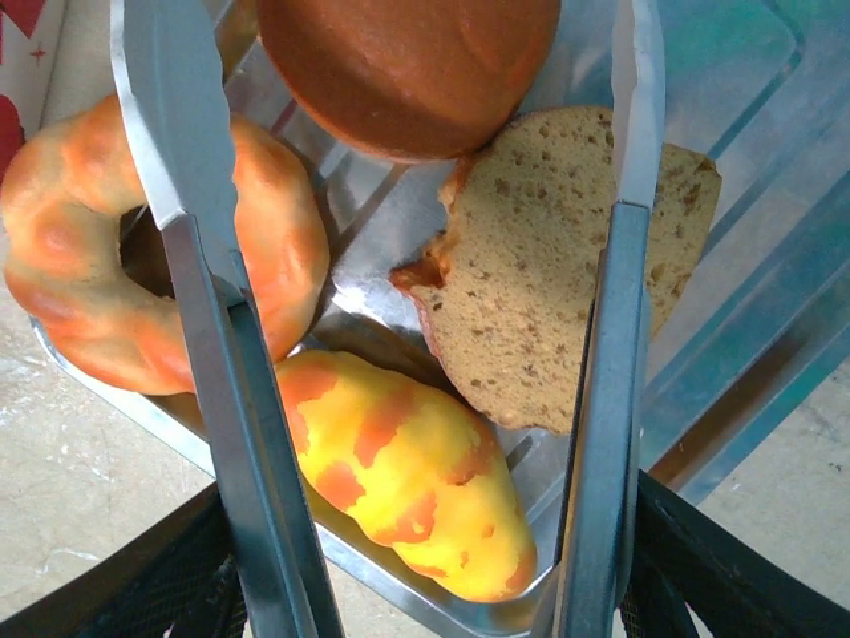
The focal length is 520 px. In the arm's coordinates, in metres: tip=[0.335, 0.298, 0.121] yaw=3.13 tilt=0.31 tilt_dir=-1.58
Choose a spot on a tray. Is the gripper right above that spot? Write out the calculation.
Tray: at (757, 331)
Where the gripper would land: (434, 366)
Gap right in the picture ≈ 0.125 m
Gap up in the picture ≈ 0.007 m
Picture right, in the arm's axes = (cos(yaw), sin(yaw)) = (cos(3.13), sin(3.13)) = (-1.000, 0.012)
Picture up, in the arm's axes = (-sin(yaw), cos(yaw)) = (-0.012, -1.000)
Move = gap right * picture right + gap up * picture up = 0.125 * (-1.000, 0.012) + 0.007 * (-0.012, -1.000) = (-0.125, -0.005) m
New position = tip + move = (0.335, 0.298) + (-0.125, -0.005) = (0.210, 0.293) m
Distance to move = sqrt((-0.125)^2 + (-0.005)^2) = 0.125 m
Lined up (within 0.02 m)? 0.125 >= 0.02, so no
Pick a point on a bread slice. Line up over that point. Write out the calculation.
Bread slice: at (502, 285)
Where the gripper would land: (434, 366)
Gap right in the picture ≈ 0.023 m
Gap up in the picture ≈ 0.028 m
Picture right, in the arm's axes = (cos(yaw), sin(yaw)) = (cos(3.13), sin(3.13)) = (-1.000, 0.012)
Picture up, in the arm's axes = (-sin(yaw), cos(yaw)) = (-0.012, -1.000)
Move = gap right * picture right + gap up * picture up = 0.023 * (-1.000, 0.012) + 0.028 * (-0.012, -1.000) = (-0.023, -0.028) m
New position = tip + move = (0.335, 0.298) + (-0.023, -0.028) = (0.312, 0.270) m
Distance to move = sqrt((-0.023)^2 + (-0.028)^2) = 0.036 m
Lined up already (within 0.02 m)? 0.036 >= 0.02, so no
